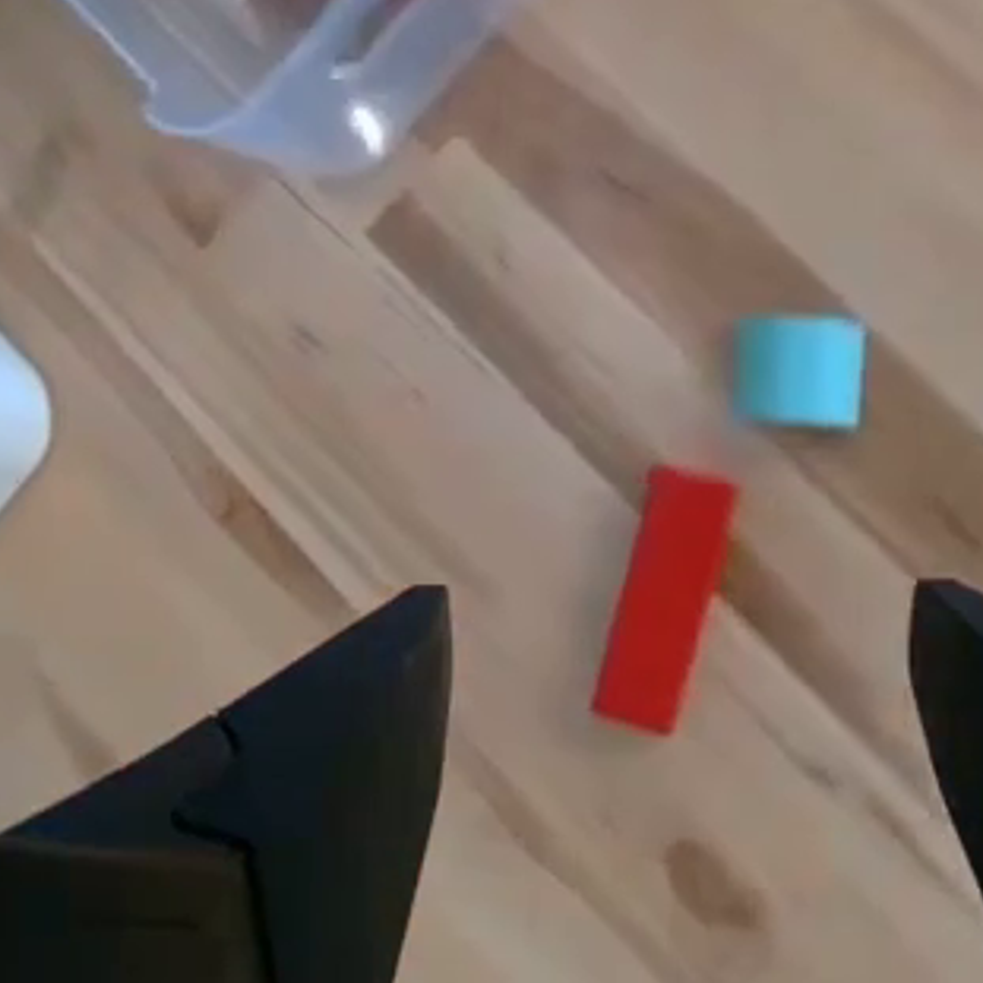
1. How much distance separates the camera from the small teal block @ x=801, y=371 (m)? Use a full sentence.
The camera sees the small teal block @ x=801, y=371 at a depth of 0.291 meters.
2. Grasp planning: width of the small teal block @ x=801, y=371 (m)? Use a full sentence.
Edge to edge, the small teal block @ x=801, y=371 spans 0.038 meters.
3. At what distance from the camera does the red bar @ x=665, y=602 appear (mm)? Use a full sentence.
The camera is separated from the red bar @ x=665, y=602 by 301 millimeters.
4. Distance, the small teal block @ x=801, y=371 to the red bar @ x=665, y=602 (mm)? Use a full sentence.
From the small teal block @ x=801, y=371 to the red bar @ x=665, y=602 it is 77 millimeters.
